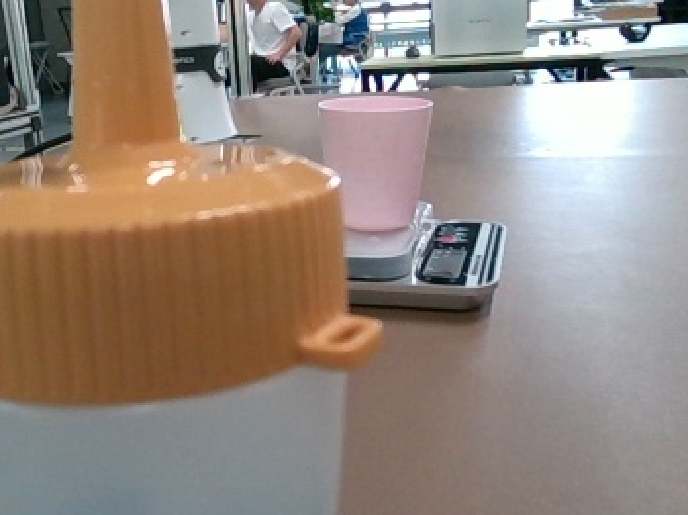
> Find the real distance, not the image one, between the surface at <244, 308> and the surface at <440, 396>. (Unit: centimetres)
31.1 centimetres
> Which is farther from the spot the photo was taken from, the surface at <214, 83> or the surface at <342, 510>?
the surface at <214, 83>
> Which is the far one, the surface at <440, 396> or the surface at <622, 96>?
the surface at <622, 96>
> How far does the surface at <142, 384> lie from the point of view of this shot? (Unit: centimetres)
7.6 centimetres
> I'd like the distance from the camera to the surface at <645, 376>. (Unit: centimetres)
39.6 centimetres
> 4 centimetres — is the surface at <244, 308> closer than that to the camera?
no
